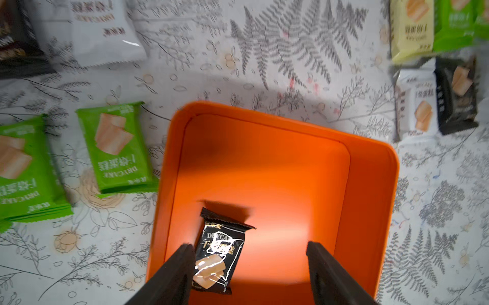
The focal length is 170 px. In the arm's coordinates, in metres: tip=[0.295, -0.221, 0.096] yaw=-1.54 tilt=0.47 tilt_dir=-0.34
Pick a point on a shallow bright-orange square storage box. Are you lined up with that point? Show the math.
Shallow bright-orange square storage box: at (265, 164)
Where the gripper would land: (232, 202)
Offset right in the image: about 0.035 m
Offset up in the image: about 0.037 m
Image right, in the arm's axes = (cos(yaw), sin(yaw)) = (cos(-1.54), sin(-1.54)) = (0.031, -1.000)
Image up, in the arm's axes = (-sin(yaw), cos(yaw)) = (1.000, 0.031)
Move = offset right * image right + offset up * image up = 0.035 * (0.031, -1.000) + 0.037 * (1.000, 0.031) = (0.038, -0.034) m
Goal = tip + move = (0.295, -0.221) + (0.038, -0.034) = (0.333, -0.255) m
Distance to move = sqrt(0.038^2 + (-0.034)^2) = 0.051 m
Lined up (within 0.02 m)? 0.051 >= 0.02, so no
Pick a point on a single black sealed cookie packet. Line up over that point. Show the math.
Single black sealed cookie packet: at (219, 253)
Where the gripper would land: (232, 202)
Offset right in the image: about -0.014 m
Offset up in the image: about -0.040 m
Image right, in the arm's axes = (cos(yaw), sin(yaw)) = (cos(-1.54), sin(-1.54)) = (0.031, -1.000)
Image up, in the arm's axes = (-sin(yaw), cos(yaw)) = (1.000, 0.031)
Move = offset right * image right + offset up * image up = -0.014 * (0.031, -1.000) + (-0.040) * (1.000, 0.031) = (-0.040, 0.013) m
Goal = tip + move = (0.295, -0.221) + (-0.040, 0.013) = (0.255, -0.208) m
Distance to move = sqrt((-0.040)^2 + 0.013^2) = 0.042 m
Lined up already (within 0.02 m)? 0.042 >= 0.02, so no
